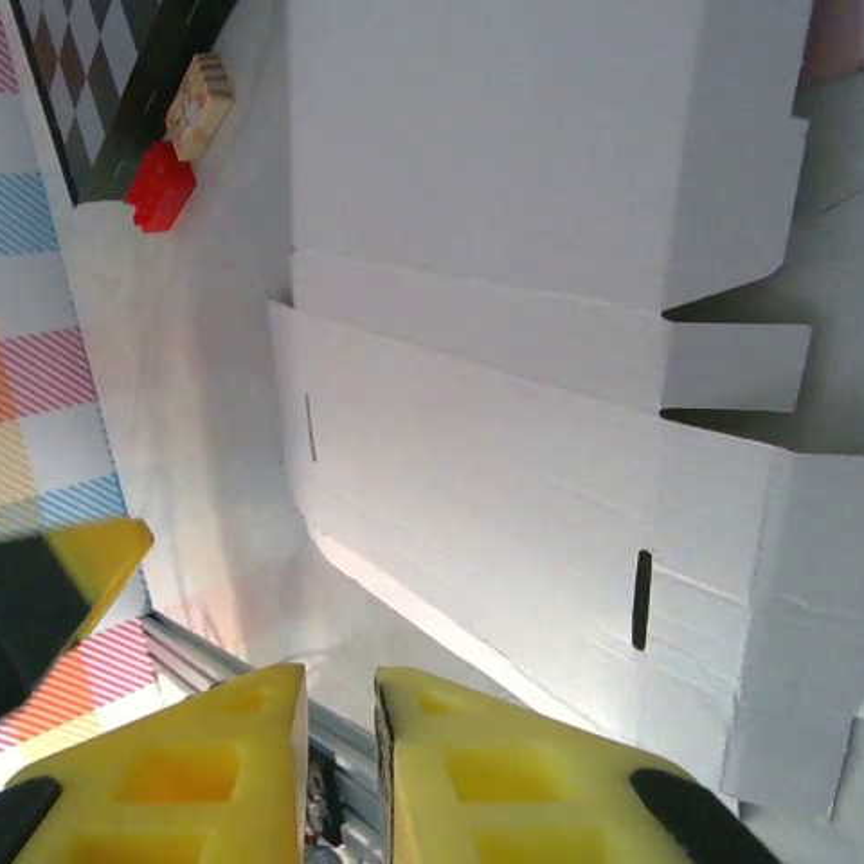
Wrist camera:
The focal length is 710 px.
[request] what is distance of the checkerboard at (107, 58) to the camera
[reply] 41.2cm
[request] what is distance of the little red block at (162, 188) to the camera
[reply] 44.5cm
[request] What's the left-right and up-down distance between where the gripper is pointing and the little red block at (162, 188)?
[reply] left: 10.8cm and up: 1.5cm
[request] which way to nudge the arm for the checkerboard at (107, 58), left or right
[reply] left
[request] gripper cam: up or down to line up with the checkerboard at (107, 58)?
[reply] up
